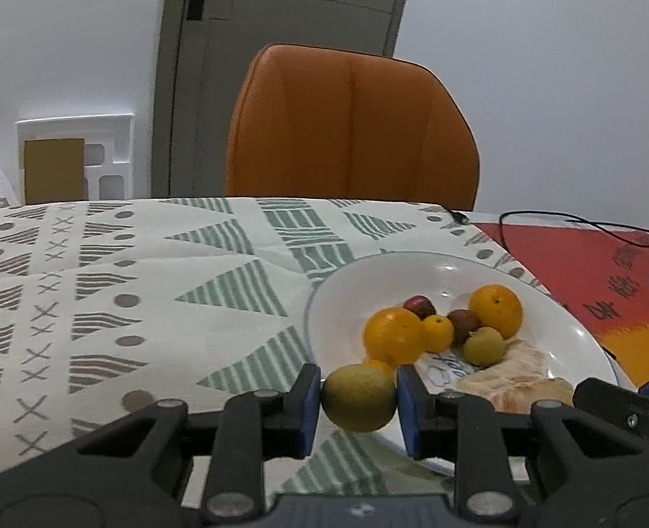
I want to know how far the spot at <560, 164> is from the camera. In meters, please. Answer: The depth is 0.932 m.
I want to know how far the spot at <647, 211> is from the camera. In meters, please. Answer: The depth is 0.715 m.
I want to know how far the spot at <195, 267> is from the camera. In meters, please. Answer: The depth is 0.338 m.
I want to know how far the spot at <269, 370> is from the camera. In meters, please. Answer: The depth is 0.257 m.
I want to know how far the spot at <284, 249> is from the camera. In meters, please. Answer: The depth is 0.377 m.
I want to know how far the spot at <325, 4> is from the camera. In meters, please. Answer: The depth is 1.429 m.
